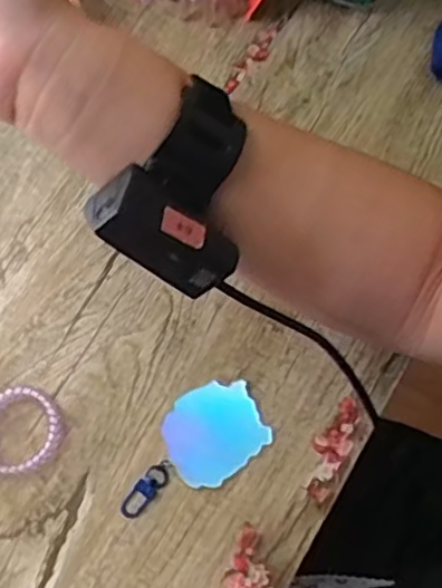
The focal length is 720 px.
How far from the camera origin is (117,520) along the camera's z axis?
0.42m

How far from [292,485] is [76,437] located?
5.20 inches

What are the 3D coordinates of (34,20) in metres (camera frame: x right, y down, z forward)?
(-0.079, -0.116, 0.304)

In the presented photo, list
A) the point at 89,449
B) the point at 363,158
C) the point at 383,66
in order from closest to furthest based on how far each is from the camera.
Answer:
1. the point at 363,158
2. the point at 89,449
3. the point at 383,66

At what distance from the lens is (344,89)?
517mm

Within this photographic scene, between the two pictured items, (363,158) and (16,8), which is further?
(363,158)

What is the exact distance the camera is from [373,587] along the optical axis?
499 millimetres

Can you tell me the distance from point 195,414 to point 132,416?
39mm

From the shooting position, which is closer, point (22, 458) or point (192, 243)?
point (192, 243)

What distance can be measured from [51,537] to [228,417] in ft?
0.40

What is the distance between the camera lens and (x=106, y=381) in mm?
446

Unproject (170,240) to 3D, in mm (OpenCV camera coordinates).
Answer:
(-22, -23, 315)

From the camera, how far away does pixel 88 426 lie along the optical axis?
17.21 inches

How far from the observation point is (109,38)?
1.063 ft

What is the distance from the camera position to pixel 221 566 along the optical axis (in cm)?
41.2

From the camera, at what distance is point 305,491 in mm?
425

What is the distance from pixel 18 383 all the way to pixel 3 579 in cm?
11.2

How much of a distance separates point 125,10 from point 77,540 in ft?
1.24

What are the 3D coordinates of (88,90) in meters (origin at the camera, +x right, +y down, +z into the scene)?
(-0.060, -0.091, 0.323)

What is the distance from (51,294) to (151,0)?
0.24 metres

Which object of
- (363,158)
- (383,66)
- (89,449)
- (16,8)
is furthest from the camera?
(383,66)

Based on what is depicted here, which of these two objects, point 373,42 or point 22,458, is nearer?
point 22,458

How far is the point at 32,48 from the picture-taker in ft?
1.02
